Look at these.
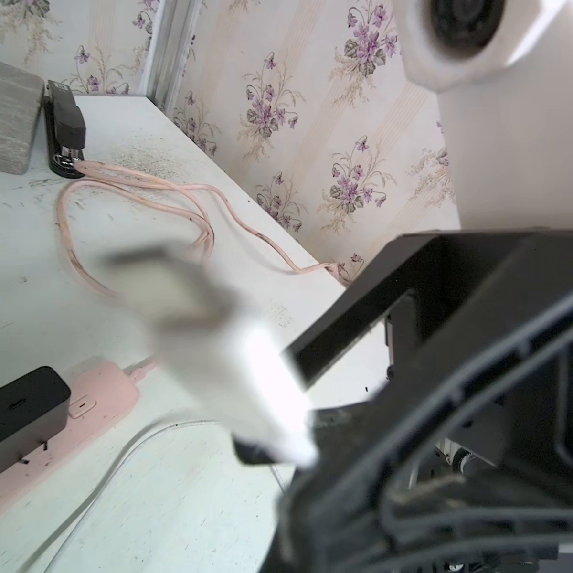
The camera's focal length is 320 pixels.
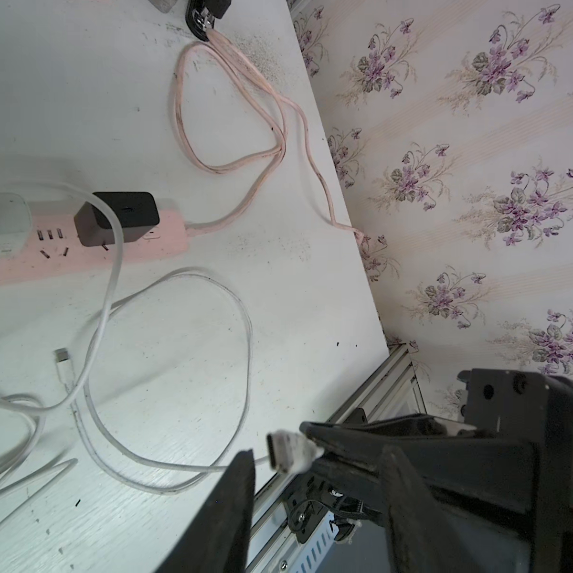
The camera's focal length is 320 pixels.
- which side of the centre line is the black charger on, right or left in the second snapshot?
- left
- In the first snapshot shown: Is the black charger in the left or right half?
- left
